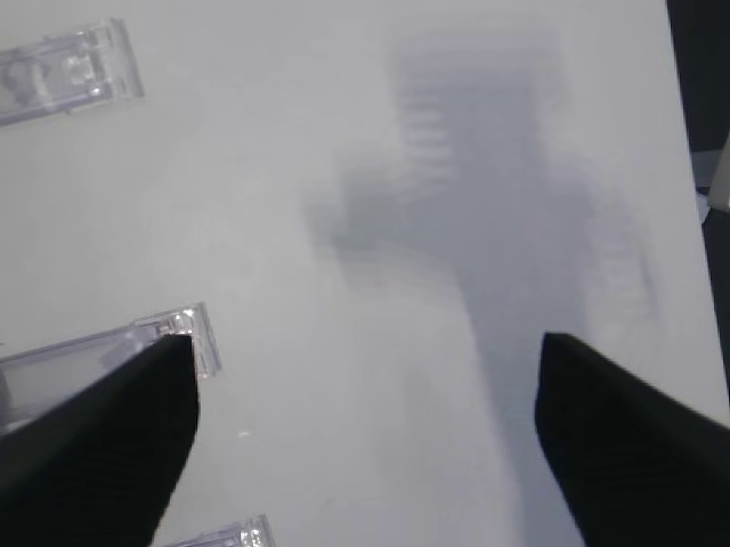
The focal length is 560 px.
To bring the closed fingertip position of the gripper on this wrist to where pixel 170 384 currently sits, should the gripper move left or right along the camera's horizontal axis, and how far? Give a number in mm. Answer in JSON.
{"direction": "left", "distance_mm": 37}

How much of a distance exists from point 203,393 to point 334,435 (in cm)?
7.5

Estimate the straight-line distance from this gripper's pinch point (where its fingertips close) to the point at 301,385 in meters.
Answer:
0.190

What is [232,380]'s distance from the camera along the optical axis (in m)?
0.302

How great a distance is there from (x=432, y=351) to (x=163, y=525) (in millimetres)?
177

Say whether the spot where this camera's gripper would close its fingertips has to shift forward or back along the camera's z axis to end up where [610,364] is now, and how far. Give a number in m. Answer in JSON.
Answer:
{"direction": "back", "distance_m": 0.019}

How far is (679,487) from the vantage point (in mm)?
72

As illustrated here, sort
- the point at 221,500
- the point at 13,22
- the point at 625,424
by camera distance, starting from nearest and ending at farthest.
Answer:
the point at 625,424, the point at 13,22, the point at 221,500

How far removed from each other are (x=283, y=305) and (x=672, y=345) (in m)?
0.213

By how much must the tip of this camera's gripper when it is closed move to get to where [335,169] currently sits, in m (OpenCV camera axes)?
(-0.016, -0.070, 0.165)

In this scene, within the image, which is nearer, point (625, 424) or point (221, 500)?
point (625, 424)

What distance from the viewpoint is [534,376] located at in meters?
0.307

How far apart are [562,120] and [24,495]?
0.922ft

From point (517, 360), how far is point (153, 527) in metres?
0.236

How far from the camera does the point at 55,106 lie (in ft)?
0.913

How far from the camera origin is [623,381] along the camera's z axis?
9.5cm

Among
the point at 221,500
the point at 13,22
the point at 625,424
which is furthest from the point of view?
the point at 221,500

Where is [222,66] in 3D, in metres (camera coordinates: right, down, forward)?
(-0.072, -0.095, 0.279)

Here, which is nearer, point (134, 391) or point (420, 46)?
point (134, 391)

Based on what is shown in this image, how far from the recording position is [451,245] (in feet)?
0.967

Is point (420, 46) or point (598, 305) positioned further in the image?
point (598, 305)

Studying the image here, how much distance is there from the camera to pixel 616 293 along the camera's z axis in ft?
0.988

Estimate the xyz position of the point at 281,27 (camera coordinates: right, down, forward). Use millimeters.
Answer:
(-43, -113, 277)

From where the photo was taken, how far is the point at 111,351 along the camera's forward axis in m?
0.296

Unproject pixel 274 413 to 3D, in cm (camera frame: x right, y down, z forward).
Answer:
(-5.1, 8.6, 30.5)

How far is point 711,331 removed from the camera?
0.306 metres

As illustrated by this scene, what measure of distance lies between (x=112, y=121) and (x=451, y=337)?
8.15 inches
